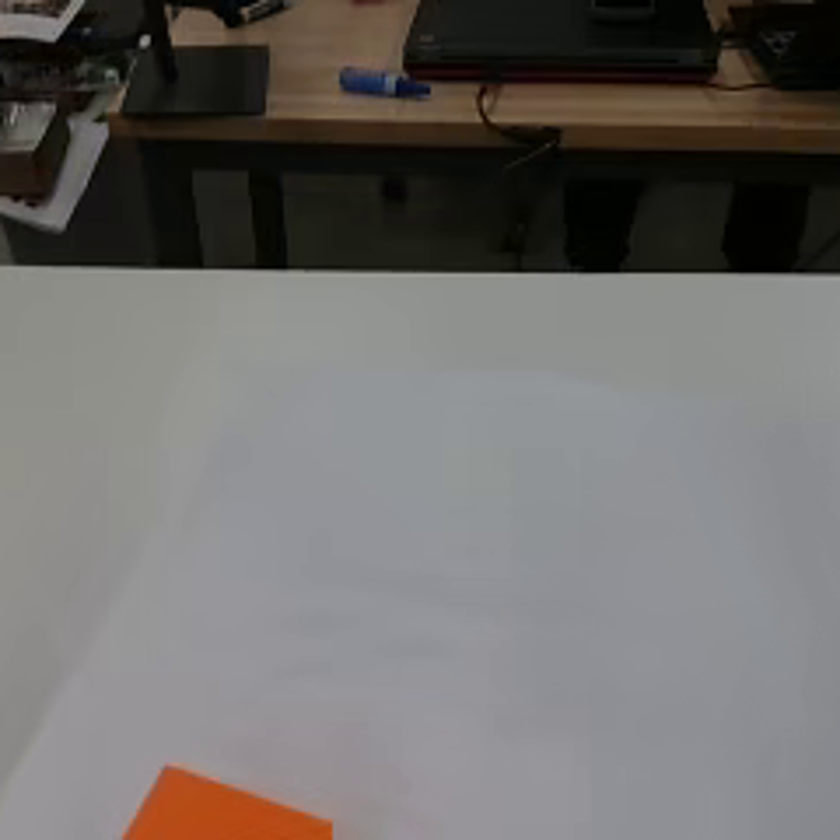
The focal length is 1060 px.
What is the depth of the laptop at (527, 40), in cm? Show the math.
Real span ≈ 35.5 cm
Endpoints: (407, 40), (715, 40)
Span in pixels = 715 - 407 = 308 px
Distance = focal length × real span / span in pixels = 1060 × 35.5 / 308 = 122.2 cm
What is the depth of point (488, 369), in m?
0.671
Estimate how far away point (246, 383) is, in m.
0.662
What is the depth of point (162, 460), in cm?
61.3
